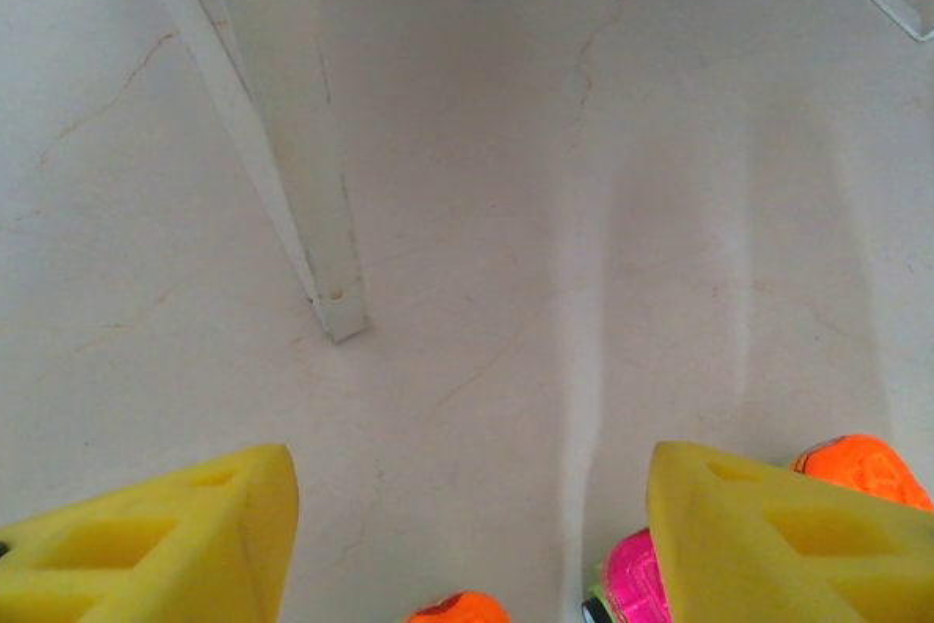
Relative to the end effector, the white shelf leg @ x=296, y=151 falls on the left.
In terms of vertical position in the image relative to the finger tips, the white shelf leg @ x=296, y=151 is further up.
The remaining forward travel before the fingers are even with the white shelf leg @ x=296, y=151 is 1.1 inches.
